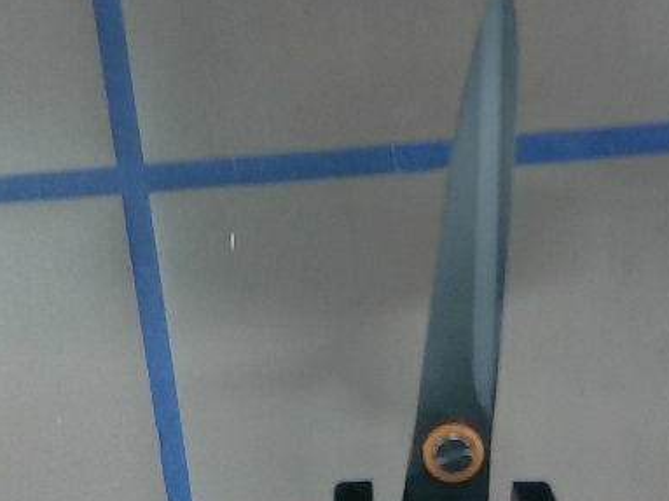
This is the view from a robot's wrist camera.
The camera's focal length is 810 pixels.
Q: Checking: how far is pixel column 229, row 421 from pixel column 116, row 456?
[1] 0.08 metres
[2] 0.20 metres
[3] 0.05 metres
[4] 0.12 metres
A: 3
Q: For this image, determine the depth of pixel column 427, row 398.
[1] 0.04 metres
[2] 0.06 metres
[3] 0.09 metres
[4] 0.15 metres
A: 4
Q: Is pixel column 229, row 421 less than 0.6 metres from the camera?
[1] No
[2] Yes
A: 2
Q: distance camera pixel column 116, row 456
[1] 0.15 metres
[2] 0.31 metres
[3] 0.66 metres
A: 2
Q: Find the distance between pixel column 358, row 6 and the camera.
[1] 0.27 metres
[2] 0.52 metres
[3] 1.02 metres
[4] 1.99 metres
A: 1
